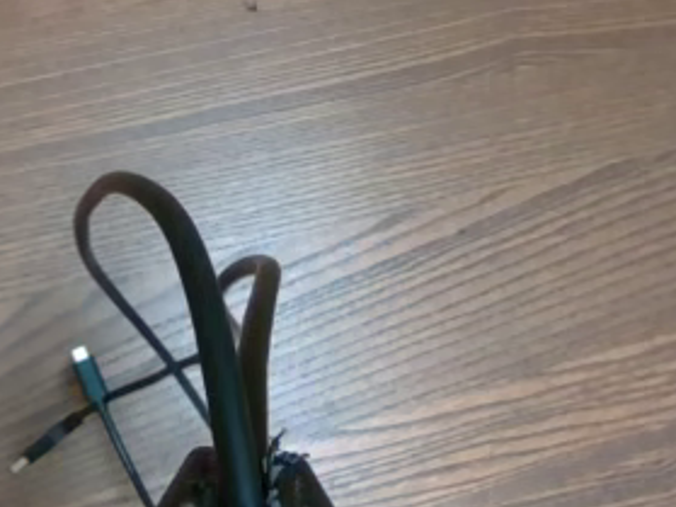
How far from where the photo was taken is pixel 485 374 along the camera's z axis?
511 mm

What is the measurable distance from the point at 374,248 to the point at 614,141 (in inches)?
7.62

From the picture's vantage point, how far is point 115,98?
487 mm

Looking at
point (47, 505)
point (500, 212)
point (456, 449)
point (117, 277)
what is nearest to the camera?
point (47, 505)

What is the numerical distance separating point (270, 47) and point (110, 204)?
150 mm

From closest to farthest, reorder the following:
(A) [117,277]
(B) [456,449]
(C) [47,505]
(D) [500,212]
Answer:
(C) [47,505] → (A) [117,277] → (B) [456,449] → (D) [500,212]

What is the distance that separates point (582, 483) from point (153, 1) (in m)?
0.413

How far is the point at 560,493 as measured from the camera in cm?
50.9

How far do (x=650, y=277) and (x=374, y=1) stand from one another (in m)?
0.265

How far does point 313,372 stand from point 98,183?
17.2cm

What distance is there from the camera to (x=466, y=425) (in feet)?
1.646

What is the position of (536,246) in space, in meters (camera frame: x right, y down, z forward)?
(0.130, -0.005, 0.536)

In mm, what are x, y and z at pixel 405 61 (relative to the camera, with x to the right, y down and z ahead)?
(45, -131, 540)

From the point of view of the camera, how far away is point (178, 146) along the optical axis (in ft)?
1.611

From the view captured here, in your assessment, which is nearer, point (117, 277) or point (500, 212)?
point (117, 277)

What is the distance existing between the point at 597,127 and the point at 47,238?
1.243 feet

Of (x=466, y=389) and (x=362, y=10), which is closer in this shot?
(x=466, y=389)

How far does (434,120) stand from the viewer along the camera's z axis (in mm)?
537

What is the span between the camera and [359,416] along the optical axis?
487mm

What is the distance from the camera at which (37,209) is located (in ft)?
1.517

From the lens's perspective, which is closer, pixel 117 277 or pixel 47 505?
pixel 47 505

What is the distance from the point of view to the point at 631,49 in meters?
0.585

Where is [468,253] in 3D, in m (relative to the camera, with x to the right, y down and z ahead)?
(0.084, -0.001, 0.524)
